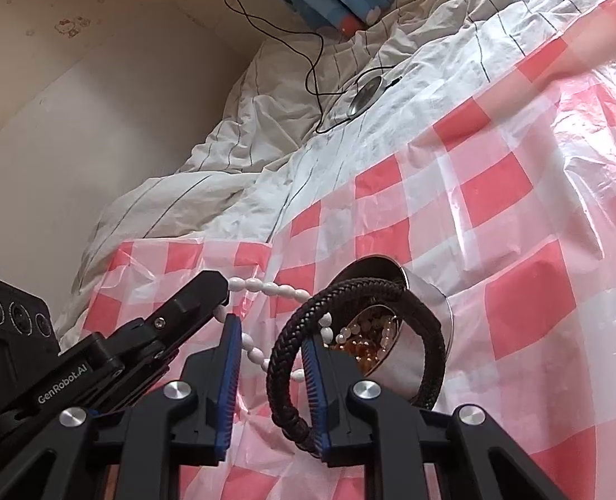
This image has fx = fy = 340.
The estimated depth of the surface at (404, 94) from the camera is 0.46 meters.
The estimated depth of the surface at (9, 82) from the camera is 0.61 meters.
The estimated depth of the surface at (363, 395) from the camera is 0.08 meters.
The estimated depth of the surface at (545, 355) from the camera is 0.13 meters.
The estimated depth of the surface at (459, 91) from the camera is 0.33 meters.
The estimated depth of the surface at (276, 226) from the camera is 0.56 meters.
